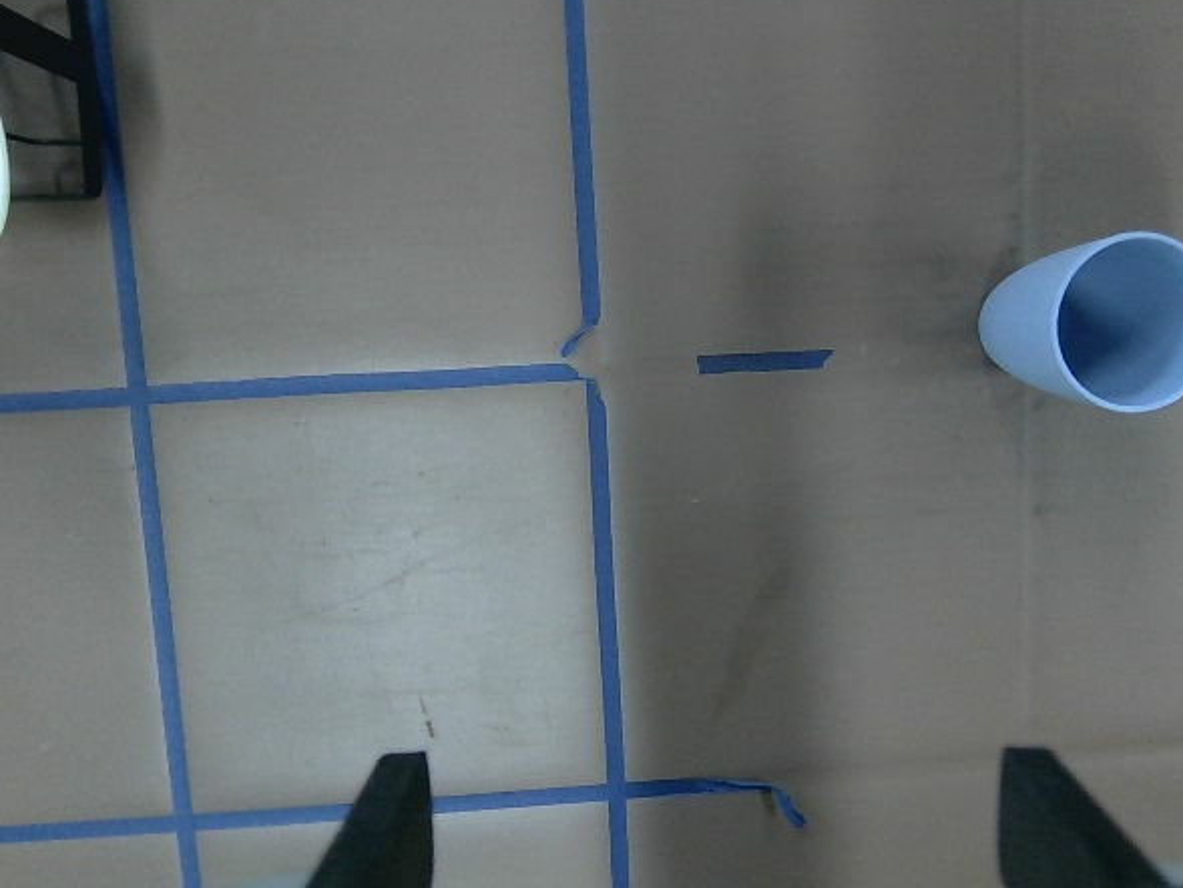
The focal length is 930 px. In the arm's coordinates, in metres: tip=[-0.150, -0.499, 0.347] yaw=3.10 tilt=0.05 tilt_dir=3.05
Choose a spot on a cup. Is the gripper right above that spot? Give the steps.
Cup: at (1109, 322)
Spot straight below the gripper: (639, 462)
Gap right in the image ≈ 0.242 m
Gap up in the image ≈ 0.074 m
Image right, in the arm's axes = (cos(yaw), sin(yaw)) = (cos(3.10), sin(3.10)) = (-0.999, 0.042)
Image up, in the arm's axes = (-sin(yaw), cos(yaw)) = (-0.042, -0.999)
Move = gap right × image right + gap up × image up = 0.242 × (-0.999, 0.042) + 0.074 × (-0.042, -0.999) = (-0.245, -0.064) m
Goal = tip + move = (-0.150, -0.499) + (-0.245, -0.064) = (-0.395, -0.563) m
Distance to move = √((-0.245)² + (-0.064)²) = 0.253 m
Lined up (within 0.02 m)? 0.253 ≥ 0.02, so no
